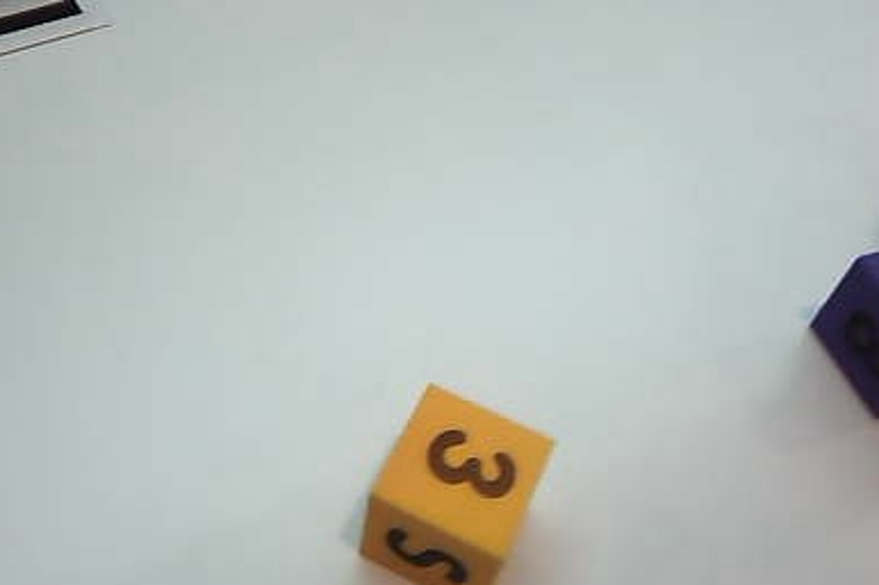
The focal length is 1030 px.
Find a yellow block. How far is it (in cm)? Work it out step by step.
Pixel: (461, 472)
Edge pixels: (412, 578), (493, 415)
Size in pixels = √((493 - 412)² + (578 - 415)²) = 182 px
True size ≈ 6.7 cm
Depth = focal length × true size / size in pixels = 1030 × 6.7 / 182 = 37.9 cm
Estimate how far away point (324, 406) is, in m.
0.431
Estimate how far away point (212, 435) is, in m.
0.418
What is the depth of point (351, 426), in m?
0.426
